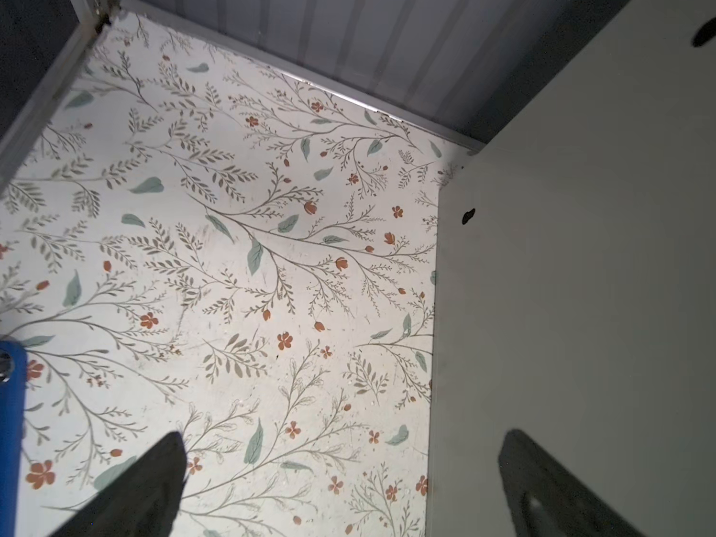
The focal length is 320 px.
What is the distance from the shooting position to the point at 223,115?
385 mm

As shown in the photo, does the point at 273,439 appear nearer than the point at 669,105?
No

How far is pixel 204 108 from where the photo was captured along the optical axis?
1.241ft

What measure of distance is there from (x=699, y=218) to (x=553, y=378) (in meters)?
0.119

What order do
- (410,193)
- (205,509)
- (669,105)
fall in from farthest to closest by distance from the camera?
(410,193) > (205,509) > (669,105)

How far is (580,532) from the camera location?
0.218 feet

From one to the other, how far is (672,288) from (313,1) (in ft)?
1.480

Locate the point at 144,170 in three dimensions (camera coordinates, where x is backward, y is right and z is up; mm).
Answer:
(-333, -230, 98)

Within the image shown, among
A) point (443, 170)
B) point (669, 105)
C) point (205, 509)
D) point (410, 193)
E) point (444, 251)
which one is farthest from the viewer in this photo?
point (443, 170)

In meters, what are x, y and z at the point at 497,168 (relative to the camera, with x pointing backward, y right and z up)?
(-0.344, 0.145, 0.099)

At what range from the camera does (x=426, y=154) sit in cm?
47.6

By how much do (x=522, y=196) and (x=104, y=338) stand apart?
15.62 inches

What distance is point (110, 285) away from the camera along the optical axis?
11.48 inches

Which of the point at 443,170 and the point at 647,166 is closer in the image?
the point at 647,166

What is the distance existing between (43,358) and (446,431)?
369mm

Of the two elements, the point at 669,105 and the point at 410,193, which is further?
the point at 410,193

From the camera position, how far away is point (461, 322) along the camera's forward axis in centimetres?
34.5

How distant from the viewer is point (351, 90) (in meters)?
0.468

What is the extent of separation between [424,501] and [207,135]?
441mm

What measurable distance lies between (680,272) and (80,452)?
0.423m

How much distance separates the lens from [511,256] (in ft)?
0.973

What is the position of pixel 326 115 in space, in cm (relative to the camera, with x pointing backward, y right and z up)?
(-43.7, -4.4, 19.5)

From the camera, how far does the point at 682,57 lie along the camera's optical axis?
0.198m
